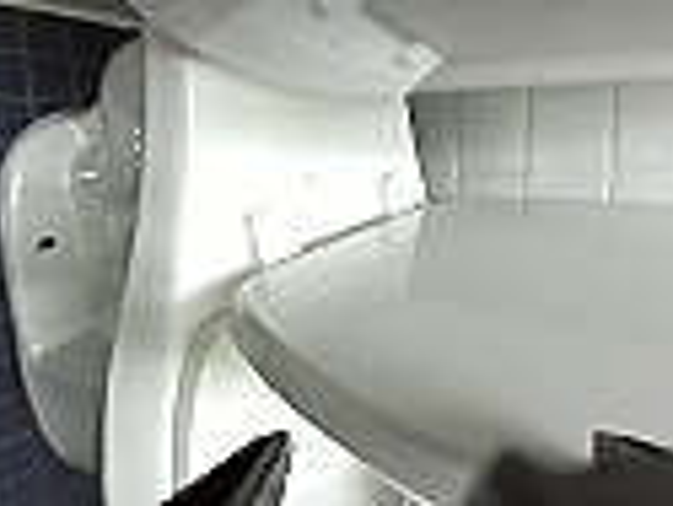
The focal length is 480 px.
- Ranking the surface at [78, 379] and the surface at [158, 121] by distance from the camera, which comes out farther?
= surface at [78, 379]
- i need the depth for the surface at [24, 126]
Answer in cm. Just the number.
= 61.4
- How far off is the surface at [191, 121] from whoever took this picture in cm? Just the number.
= 29.5
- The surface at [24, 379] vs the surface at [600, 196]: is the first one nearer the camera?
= no
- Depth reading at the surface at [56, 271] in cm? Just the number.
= 62.1
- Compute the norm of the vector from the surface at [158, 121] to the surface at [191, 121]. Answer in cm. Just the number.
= 2.2
